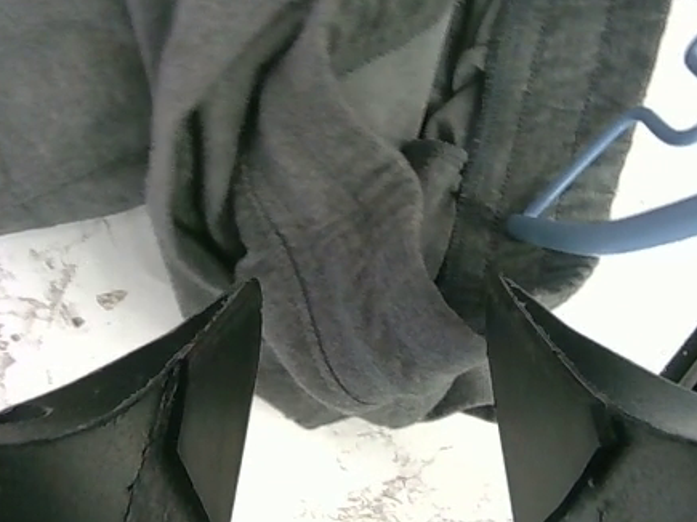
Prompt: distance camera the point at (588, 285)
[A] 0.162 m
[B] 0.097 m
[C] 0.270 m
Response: [C]

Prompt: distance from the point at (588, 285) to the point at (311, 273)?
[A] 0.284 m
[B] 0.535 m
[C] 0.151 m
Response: [C]

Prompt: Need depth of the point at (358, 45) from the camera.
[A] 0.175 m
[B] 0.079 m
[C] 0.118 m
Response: [A]

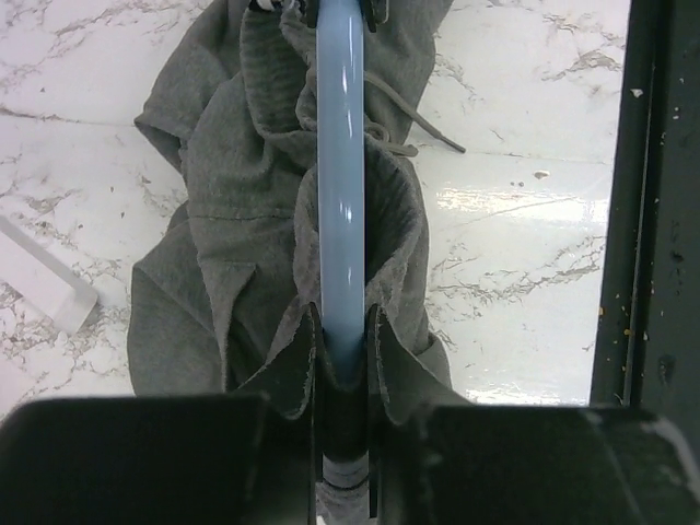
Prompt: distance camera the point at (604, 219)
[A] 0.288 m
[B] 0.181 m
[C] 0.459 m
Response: [A]

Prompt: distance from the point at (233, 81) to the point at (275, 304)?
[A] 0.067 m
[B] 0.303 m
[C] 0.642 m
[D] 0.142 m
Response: [D]

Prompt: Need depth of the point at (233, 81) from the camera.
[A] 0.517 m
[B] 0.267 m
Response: [B]

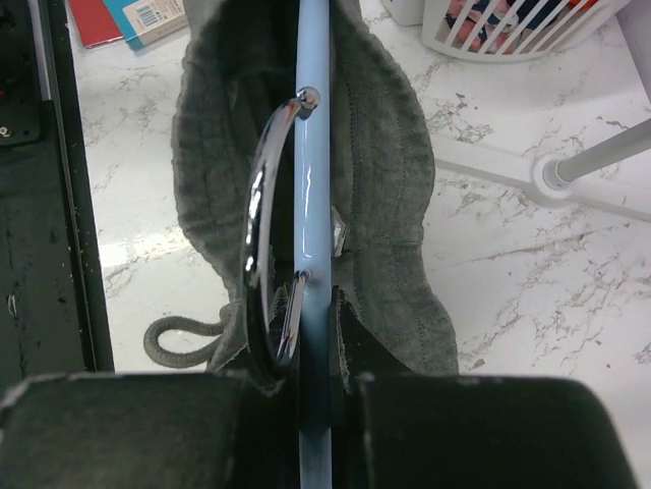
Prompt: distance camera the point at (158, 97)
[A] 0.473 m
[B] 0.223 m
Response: [A]

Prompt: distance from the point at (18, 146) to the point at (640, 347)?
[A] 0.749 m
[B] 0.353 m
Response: [A]

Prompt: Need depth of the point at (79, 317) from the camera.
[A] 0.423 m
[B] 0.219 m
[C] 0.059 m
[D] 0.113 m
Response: [A]

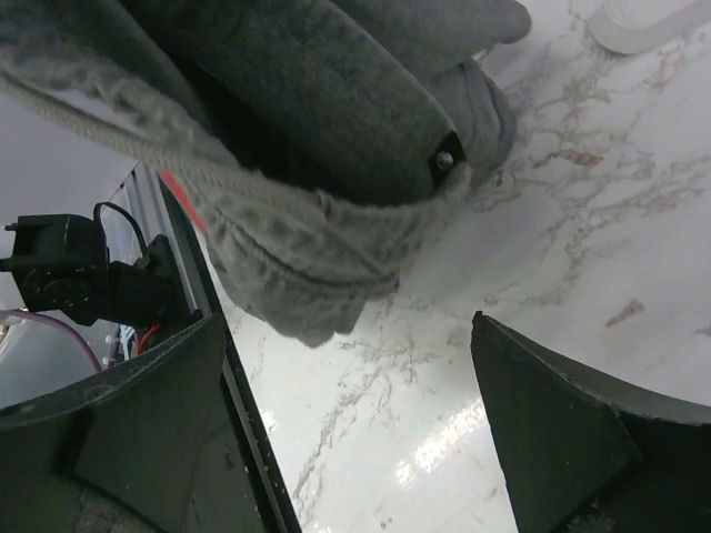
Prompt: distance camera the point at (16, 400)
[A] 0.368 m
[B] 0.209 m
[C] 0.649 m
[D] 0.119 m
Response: [C]

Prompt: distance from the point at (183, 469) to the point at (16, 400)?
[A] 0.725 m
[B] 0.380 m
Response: [A]

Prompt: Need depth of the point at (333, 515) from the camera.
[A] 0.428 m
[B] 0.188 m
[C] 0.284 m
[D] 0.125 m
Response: [C]

